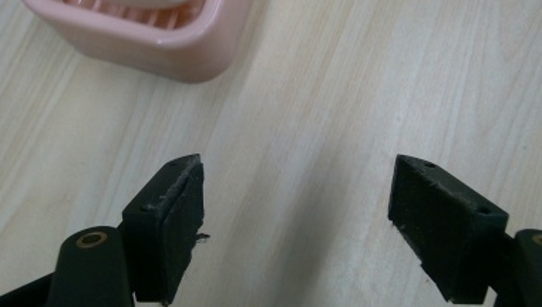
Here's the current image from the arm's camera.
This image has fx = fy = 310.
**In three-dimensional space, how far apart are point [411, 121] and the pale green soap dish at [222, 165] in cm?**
There isn't a pale green soap dish in this view.

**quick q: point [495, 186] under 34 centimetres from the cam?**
yes

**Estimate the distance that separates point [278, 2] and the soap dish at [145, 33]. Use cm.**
7 centimetres

